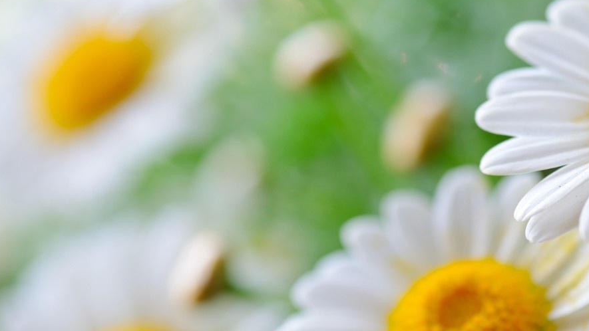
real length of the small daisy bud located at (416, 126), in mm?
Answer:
~11 millimetres
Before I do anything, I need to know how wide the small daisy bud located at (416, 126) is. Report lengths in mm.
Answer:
~7 millimetres
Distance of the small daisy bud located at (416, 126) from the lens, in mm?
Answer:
~182 millimetres
